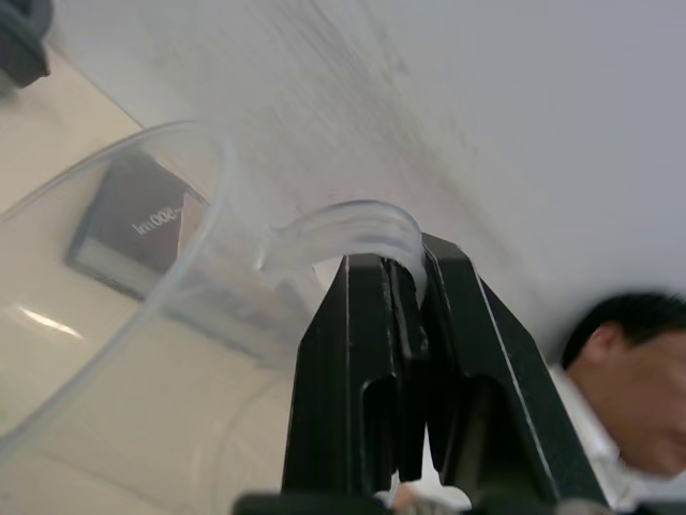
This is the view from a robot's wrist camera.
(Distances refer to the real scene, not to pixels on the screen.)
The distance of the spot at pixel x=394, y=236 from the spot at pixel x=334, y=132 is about 55.0 cm.
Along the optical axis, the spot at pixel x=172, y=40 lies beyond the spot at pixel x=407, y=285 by 46.0 cm.
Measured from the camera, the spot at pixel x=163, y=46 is 53.4 cm away.
